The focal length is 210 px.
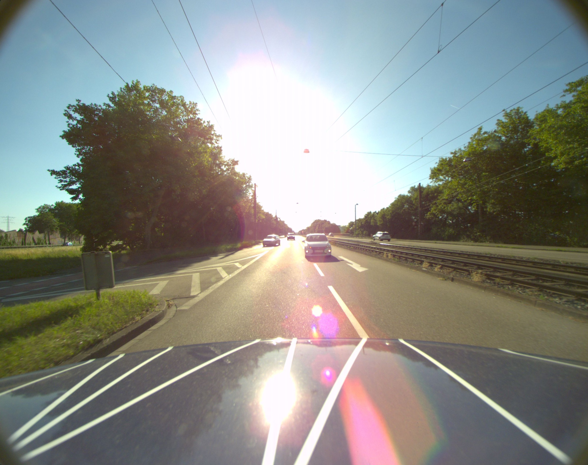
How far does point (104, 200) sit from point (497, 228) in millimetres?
43946

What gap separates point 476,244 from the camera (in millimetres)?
25831

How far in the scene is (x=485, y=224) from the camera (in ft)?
93.0

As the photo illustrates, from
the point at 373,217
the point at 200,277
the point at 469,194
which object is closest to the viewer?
the point at 200,277

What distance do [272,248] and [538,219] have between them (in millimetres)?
28985

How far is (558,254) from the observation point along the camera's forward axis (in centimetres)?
1510

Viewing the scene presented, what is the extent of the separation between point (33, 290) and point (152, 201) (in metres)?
15.5

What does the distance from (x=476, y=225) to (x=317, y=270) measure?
32354mm

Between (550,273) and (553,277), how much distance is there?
1.21 m

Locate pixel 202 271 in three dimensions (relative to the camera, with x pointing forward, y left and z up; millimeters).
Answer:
(10001, 4498, -1766)

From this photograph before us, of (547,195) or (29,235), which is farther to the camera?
(29,235)

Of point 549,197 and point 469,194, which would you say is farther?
point 469,194

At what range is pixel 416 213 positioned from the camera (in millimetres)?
45562

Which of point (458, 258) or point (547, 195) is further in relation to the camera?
point (547, 195)

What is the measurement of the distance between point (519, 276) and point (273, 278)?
8.46m

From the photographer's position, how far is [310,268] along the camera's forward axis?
31.7ft

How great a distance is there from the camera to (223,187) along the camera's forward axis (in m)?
31.9

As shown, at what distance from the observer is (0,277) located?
9636mm

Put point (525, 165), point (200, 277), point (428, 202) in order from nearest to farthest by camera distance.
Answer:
point (200, 277)
point (525, 165)
point (428, 202)

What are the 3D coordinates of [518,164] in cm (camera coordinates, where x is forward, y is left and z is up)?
(2488, -2685, 841)

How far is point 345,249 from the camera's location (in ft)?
60.4

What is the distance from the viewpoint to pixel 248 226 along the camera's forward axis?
52.5 m

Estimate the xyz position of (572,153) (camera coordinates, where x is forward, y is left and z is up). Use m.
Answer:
(17.24, -23.19, 6.79)
